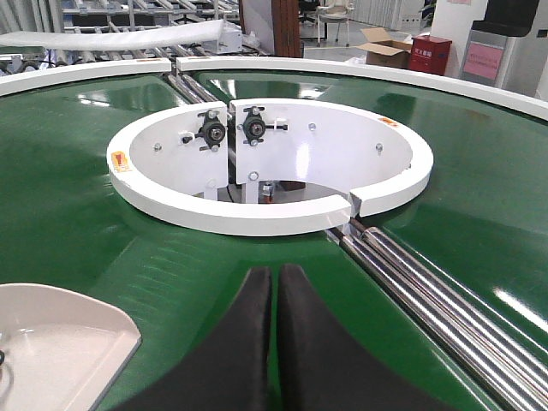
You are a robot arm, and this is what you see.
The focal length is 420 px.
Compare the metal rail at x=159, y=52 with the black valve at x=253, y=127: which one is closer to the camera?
black valve
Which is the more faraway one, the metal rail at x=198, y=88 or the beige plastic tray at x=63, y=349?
metal rail
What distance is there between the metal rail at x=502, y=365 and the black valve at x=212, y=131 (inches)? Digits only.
30.7
